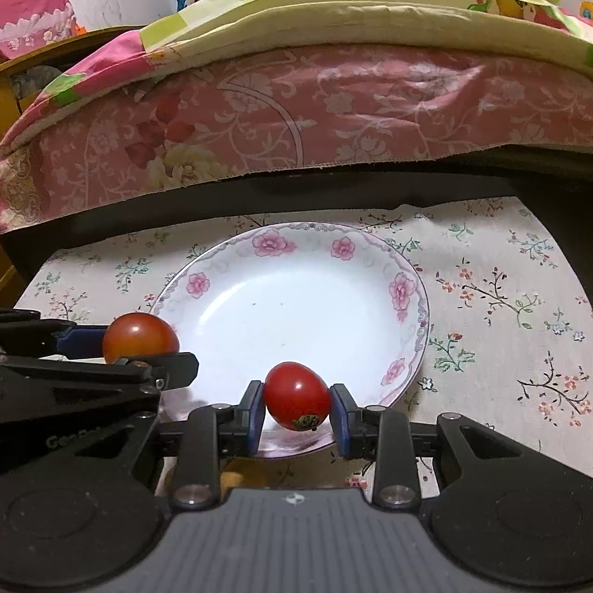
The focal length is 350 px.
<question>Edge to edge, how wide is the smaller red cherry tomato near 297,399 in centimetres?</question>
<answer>About 2.9 cm.</answer>
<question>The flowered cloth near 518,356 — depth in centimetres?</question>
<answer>About 18.7 cm.</answer>
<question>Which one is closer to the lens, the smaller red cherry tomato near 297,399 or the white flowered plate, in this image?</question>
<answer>The smaller red cherry tomato.</answer>
